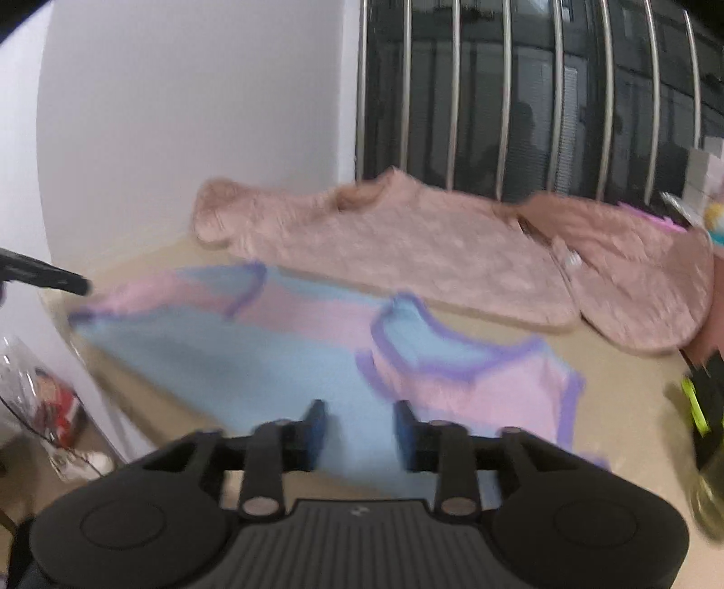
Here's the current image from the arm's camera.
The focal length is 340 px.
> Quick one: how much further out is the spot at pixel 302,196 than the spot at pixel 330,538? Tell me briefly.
Roughly 76.1cm.
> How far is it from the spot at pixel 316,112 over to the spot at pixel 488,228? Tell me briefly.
Roughly 61.8cm in a straight line.
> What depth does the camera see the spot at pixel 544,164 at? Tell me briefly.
That's 70.6cm.
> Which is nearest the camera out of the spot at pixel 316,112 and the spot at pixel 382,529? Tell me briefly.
That would be the spot at pixel 382,529.
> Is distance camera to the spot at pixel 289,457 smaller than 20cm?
yes
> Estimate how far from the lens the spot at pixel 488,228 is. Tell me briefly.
About 66.5cm.
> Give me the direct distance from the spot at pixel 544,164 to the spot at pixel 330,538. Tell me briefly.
About 93.2cm apart.
